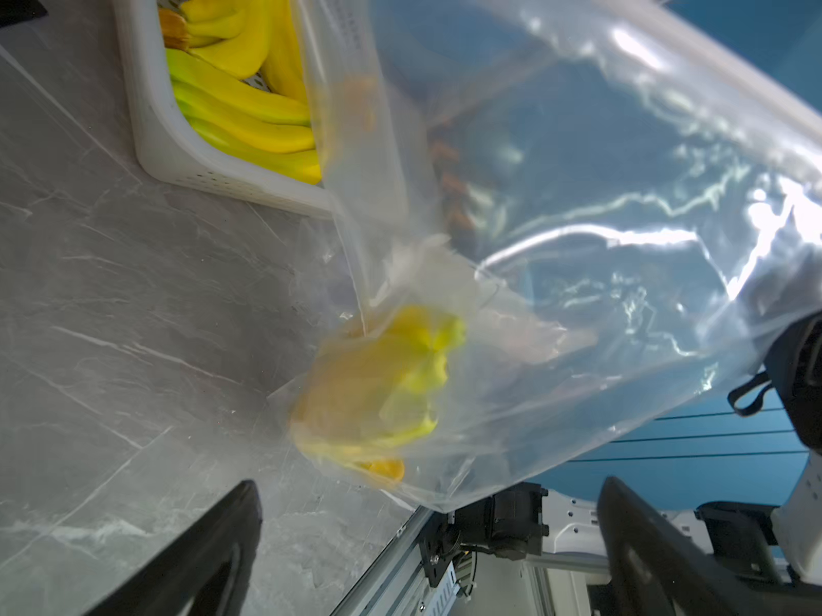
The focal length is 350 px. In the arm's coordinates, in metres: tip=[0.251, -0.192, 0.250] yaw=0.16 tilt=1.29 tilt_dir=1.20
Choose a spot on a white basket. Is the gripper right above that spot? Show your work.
White basket: pixel (239, 183)
Going straight down, the gripper lands at: (70, 502)
Gap right in the picture ≈ -0.016 m, ignoring height (the point only appears right of the landing spot because of the viewpoint)
Gap up in the picture ≈ 0.168 m
Picture right, in the arm's axes = (cos(yaw), sin(yaw)) = (cos(0.16), sin(0.16)) = (0.987, 0.159)
Picture up, in the arm's axes = (-sin(yaw), cos(yaw)) = (-0.159, 0.987)
Move = gap right × picture right + gap up × picture up = -0.016 × (0.987, 0.159) + 0.168 × (-0.159, 0.987) = (-0.043, 0.163) m
Target = tip + move = (0.251, -0.192) + (-0.043, 0.163) = (0.208, -0.029) m
Length of the move = √((-0.043)² + 0.163²) = 0.169 m
Lined up (within 0.02 m)? 0.169 ≥ 0.02, so no
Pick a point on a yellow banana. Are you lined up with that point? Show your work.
Yellow banana: pixel (239, 54)
Going straight down, the gripper lands at: (70, 502)
Gap right in the picture ≈ -0.030 m, ignoring height (the point only appears right of the landing spot because of the viewpoint)
Gap up in the picture ≈ 0.338 m
Picture right, in the arm's axes = (cos(yaw), sin(yaw)) = (cos(0.16), sin(0.16)) = (0.987, 0.159)
Picture up, in the arm's axes = (-sin(yaw), cos(yaw)) = (-0.159, 0.987)
Move = gap right × picture right + gap up × picture up = -0.030 × (0.987, 0.159) + 0.338 × (-0.159, 0.987) = (-0.083, 0.329) m
Target = tip + move = (0.251, -0.192) + (-0.083, 0.329) = (0.168, 0.137) m
Length of the move = √((-0.083)² + 0.329²) = 0.339 m
Lined up (within 0.02 m)? 0.339 ≥ 0.02, so no
